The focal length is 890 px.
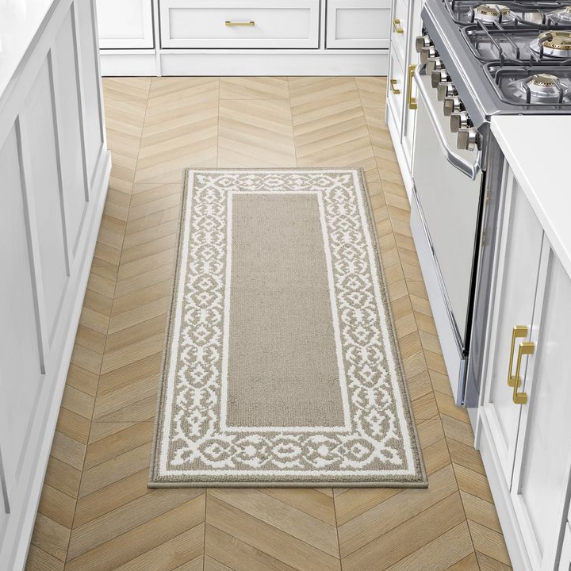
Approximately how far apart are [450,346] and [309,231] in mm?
972

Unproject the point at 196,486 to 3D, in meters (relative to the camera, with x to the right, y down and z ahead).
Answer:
(-0.22, 0.50, 2.21)

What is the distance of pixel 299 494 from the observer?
220 centimetres

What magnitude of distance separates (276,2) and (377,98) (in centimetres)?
73

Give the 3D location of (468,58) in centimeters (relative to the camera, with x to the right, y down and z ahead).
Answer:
(47, -59, 230)

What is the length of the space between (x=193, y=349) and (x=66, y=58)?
99 centimetres

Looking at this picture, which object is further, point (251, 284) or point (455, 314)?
point (251, 284)

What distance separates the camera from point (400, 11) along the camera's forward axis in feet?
12.1

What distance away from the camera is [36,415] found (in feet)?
7.08

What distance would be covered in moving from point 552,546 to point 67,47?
205 centimetres

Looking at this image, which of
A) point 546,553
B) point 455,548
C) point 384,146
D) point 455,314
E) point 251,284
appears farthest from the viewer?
point 384,146

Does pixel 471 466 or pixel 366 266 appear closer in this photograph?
pixel 471 466

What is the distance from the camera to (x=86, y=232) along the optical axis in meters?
3.06

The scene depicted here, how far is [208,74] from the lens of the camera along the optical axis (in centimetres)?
479

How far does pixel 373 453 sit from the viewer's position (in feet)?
7.59

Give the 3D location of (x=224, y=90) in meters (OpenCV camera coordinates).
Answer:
(-0.31, -1.01, 4.62)

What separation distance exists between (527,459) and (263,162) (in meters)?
2.28

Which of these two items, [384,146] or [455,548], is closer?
[455,548]

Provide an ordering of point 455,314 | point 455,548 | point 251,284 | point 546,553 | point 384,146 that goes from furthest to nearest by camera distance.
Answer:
point 384,146 > point 251,284 > point 455,314 > point 455,548 > point 546,553

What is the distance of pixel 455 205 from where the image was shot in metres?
2.39

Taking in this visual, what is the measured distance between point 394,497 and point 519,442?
0.42m

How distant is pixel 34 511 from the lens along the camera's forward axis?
6.79 ft

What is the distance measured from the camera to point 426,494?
2196 millimetres
